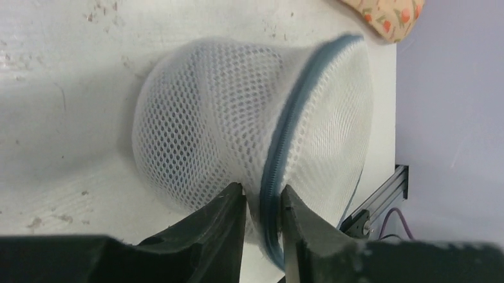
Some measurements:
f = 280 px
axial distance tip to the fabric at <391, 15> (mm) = 363
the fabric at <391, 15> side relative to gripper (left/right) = right
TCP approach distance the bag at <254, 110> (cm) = 2
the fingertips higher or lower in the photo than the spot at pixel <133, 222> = higher
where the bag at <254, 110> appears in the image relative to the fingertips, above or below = above
